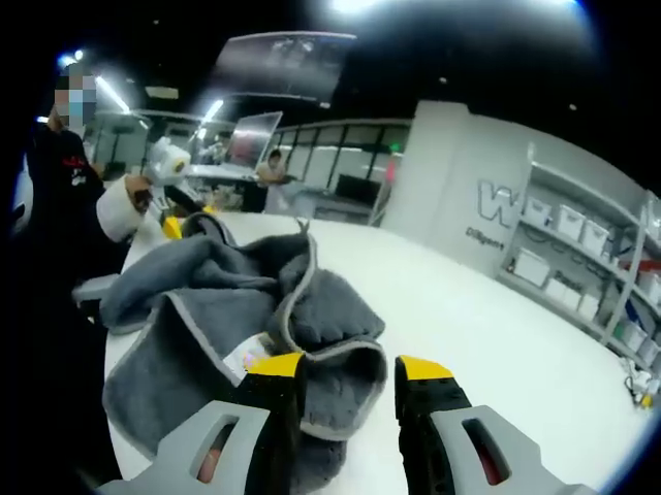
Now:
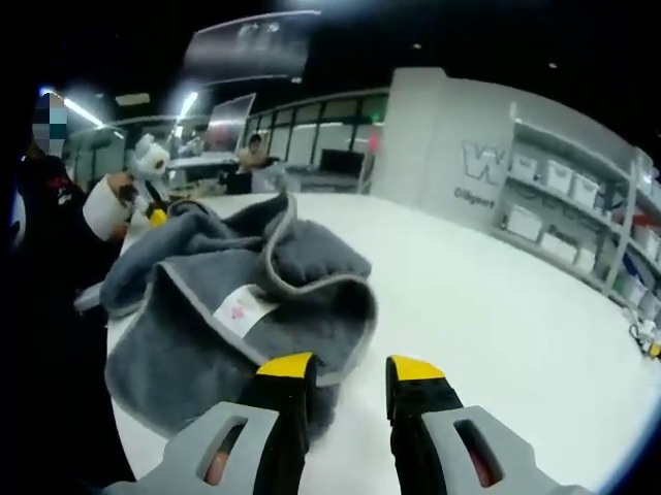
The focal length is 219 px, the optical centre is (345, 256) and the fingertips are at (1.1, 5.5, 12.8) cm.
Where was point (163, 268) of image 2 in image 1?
[171, 300]
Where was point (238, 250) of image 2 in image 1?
[251, 289]
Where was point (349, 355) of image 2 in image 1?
[356, 413]
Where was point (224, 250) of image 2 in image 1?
[237, 288]
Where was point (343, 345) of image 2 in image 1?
[350, 403]
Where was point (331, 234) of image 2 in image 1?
[348, 288]
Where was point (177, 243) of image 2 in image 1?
[187, 269]
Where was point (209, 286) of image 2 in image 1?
[219, 328]
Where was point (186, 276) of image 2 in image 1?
[195, 315]
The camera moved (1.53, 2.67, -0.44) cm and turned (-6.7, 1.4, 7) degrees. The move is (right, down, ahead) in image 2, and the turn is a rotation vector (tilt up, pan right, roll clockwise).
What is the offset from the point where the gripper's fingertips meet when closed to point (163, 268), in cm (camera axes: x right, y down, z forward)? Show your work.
Same point in image 1: (171, 300)
Lens distortion: too large to triangulate
Estimated depth ≈ 13.6 cm
Right of the camera ≈ -15.2 cm
Down from the camera ≈ 1.0 cm
From the fingertips = (right, down, depth) - fingertips = (-15.2, 1.0, 13.6) - (1.1, 5.5, 12.8) = (-16.3, -4.5, 0.8) cm
Would closing now pinch that exact spot? no
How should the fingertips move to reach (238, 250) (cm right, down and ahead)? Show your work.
Same point in image 1: (251, 289)
Lens distortion: too large to triangulate
Estimated depth ≈ 20.2 cm
Right of the camera ≈ -10.8 cm
Down from the camera ≈ -0.7 cm
From the fingertips = (right, down, depth) - fingertips = (-10.8, -0.7, 20.2) - (1.1, 5.5, 12.8) = (-11.9, -6.2, 7.4) cm
Would closing now pinch that exact spot? no
